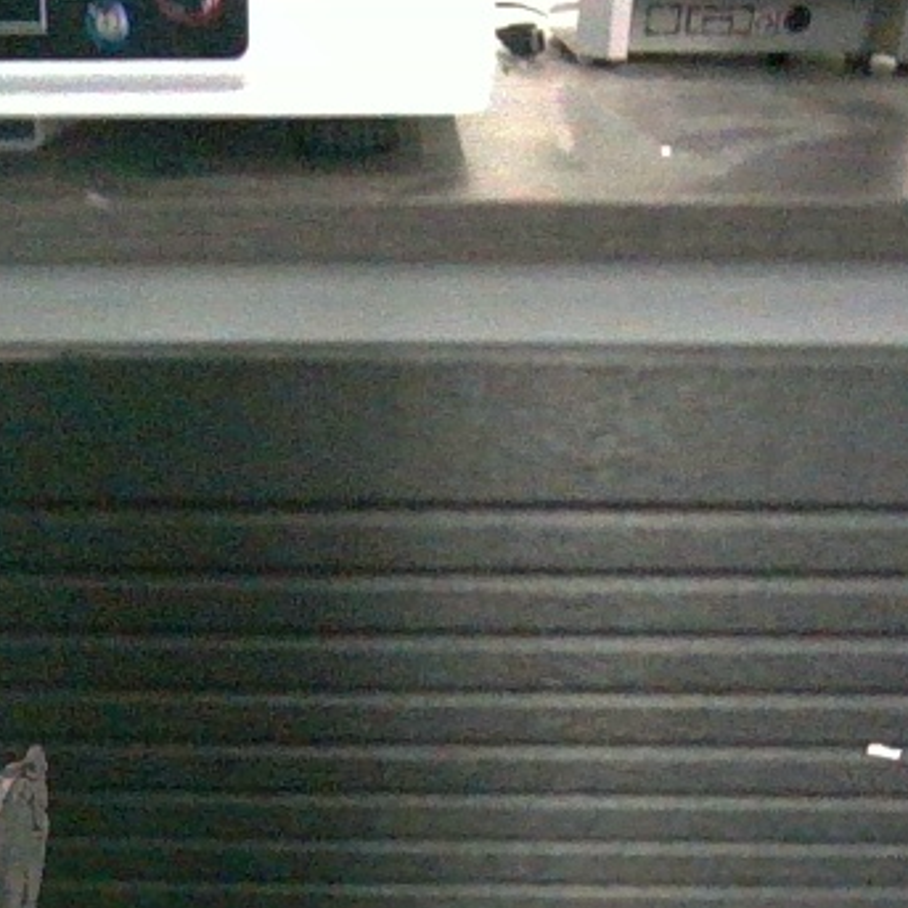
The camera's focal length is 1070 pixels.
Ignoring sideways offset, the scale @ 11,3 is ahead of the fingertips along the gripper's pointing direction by 251 mm.
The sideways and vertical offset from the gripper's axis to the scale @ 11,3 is 113 mm left and 54 mm up.
